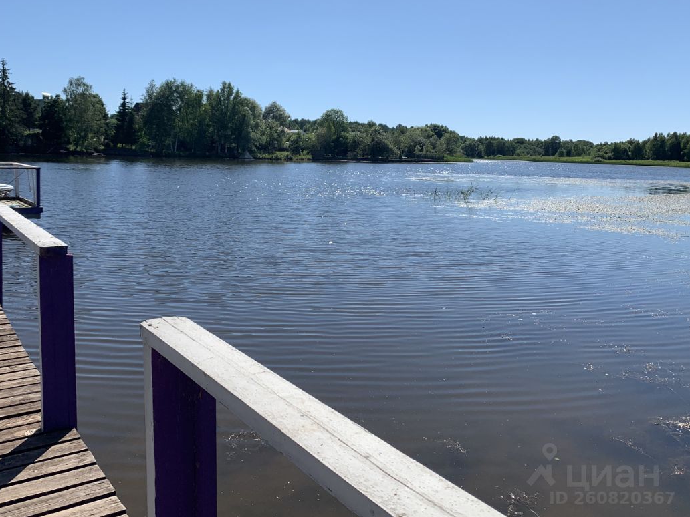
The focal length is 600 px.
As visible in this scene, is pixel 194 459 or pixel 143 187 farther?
pixel 143 187

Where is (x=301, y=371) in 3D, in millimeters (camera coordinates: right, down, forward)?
(-477, 1246, 6653)

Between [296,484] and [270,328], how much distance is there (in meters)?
3.84

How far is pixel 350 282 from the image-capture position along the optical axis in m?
11.2

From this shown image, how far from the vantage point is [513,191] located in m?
40.9

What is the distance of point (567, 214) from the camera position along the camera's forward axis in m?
24.9

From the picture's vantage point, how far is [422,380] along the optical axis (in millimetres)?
6549

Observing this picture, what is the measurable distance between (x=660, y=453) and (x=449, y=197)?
2879 cm

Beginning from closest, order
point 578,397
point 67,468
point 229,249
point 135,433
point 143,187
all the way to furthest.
1. point 67,468
2. point 135,433
3. point 578,397
4. point 229,249
5. point 143,187

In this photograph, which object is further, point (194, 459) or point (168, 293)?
point (168, 293)

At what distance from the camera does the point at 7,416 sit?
3431 millimetres

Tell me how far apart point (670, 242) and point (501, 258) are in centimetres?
615

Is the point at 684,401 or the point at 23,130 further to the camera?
the point at 23,130

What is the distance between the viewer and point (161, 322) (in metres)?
1.95

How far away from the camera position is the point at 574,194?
39.4m

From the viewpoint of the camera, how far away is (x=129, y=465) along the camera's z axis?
451cm

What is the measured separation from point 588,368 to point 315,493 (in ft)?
13.6

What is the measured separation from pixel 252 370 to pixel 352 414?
13.9 ft

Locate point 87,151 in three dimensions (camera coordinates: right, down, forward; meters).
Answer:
(-34.07, -14.17, 78.01)

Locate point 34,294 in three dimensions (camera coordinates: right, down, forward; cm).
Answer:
(-506, 58, 967)

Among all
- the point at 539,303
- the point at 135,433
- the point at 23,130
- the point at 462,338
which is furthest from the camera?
the point at 23,130

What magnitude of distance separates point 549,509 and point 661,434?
1839mm

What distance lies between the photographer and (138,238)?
15806mm
